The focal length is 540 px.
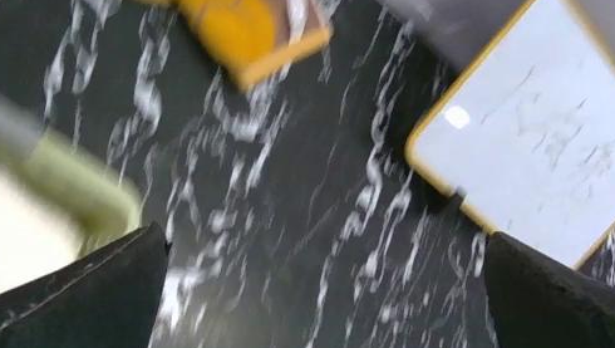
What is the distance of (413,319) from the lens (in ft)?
1.710

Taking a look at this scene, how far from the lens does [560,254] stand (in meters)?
0.610

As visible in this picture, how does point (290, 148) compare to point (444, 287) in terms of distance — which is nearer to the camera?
point (290, 148)

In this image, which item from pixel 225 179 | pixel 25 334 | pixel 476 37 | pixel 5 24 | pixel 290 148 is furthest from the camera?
pixel 476 37

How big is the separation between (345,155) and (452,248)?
168 millimetres

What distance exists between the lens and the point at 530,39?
49.2cm

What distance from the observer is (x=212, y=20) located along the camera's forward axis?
410 millimetres

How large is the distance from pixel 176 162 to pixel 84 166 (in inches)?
4.64

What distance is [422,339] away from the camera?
0.524m

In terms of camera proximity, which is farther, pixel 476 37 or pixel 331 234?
pixel 476 37

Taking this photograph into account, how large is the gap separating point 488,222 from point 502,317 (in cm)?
45.7

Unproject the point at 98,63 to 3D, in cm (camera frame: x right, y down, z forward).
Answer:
(-14.3, -7.6, 37.6)

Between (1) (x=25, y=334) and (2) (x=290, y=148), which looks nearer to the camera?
(1) (x=25, y=334)

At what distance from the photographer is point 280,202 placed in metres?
0.449

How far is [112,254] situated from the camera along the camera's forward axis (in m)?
0.119

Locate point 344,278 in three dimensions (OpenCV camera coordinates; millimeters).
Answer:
(33, 92, 477)

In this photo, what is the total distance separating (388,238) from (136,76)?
269 millimetres

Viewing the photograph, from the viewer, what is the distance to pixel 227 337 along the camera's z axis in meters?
0.407

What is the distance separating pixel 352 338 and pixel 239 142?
197 millimetres

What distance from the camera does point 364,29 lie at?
1.740ft

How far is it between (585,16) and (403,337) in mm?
353

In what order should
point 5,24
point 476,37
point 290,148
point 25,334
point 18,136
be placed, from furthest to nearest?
1. point 476,37
2. point 290,148
3. point 5,24
4. point 18,136
5. point 25,334

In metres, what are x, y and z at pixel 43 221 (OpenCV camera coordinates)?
(-0.138, 0.025, 0.288)
